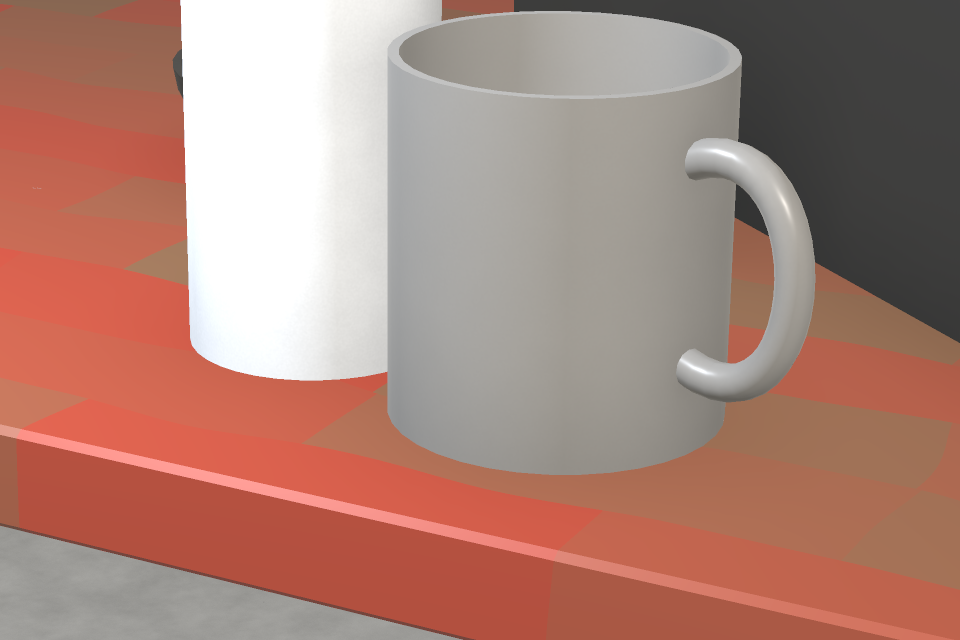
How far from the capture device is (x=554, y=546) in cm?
61.9

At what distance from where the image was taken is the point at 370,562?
2.106 ft

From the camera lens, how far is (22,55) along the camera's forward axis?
1.05m

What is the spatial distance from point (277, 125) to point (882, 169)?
0.639 feet

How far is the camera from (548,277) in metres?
0.64

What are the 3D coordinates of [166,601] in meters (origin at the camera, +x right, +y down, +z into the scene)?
(-0.328, 0.295, 2.704)

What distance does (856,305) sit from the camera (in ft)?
2.57

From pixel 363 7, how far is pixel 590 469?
5.41 inches

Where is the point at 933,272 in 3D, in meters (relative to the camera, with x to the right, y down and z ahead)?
(0.134, -0.014, 0.761)

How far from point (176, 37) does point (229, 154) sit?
39.4cm

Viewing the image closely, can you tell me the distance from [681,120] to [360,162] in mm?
104

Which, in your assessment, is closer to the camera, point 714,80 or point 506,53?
point 714,80

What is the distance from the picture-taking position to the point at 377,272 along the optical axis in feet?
2.34

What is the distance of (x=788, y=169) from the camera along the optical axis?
82.8 centimetres

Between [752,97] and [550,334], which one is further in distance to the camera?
[752,97]

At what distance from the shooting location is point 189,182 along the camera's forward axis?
0.72 metres

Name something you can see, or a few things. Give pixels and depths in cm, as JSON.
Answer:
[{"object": "mug", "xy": [575, 241], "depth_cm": 63.8}]

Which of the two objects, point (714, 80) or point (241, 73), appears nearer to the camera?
point (714, 80)
